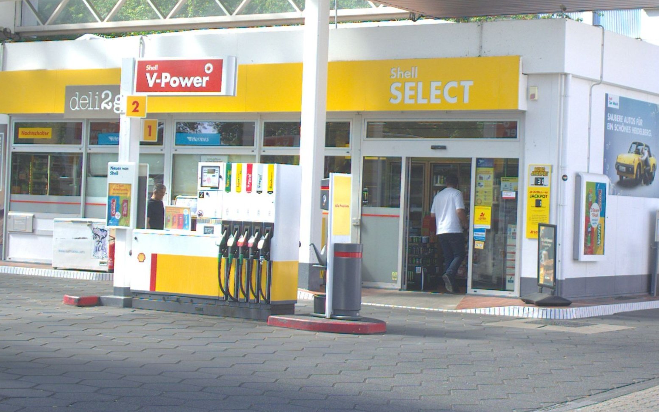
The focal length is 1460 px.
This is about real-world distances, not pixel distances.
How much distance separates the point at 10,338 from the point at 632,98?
12347 millimetres

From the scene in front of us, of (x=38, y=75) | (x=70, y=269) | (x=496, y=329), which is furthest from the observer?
(x=38, y=75)

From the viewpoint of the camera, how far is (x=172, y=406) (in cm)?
1068

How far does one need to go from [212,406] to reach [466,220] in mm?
12503

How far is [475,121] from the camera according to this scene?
22.6 m

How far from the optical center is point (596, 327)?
18.8 metres

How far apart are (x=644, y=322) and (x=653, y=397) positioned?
7.64 m

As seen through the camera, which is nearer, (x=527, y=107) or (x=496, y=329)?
(x=496, y=329)

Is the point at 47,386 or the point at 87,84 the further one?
the point at 87,84

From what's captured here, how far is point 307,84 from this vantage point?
24.0 metres

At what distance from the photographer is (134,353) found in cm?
1388

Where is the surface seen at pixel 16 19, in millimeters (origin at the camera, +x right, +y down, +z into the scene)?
(-6848, -4059, 31935)

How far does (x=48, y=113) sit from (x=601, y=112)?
10.9 meters

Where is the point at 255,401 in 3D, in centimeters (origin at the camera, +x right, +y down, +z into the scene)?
(-57, 148, 1111)

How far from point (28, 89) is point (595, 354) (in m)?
15.2

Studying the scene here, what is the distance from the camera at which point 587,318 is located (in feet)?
67.3

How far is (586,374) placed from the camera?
13947mm

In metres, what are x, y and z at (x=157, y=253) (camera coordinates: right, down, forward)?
(-2.25, 0.61, 19.12)

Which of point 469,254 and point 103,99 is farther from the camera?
point 103,99

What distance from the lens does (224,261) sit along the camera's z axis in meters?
18.5

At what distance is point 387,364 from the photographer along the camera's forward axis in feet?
45.9

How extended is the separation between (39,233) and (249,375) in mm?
16060

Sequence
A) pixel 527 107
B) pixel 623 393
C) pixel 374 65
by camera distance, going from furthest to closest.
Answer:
1. pixel 374 65
2. pixel 527 107
3. pixel 623 393
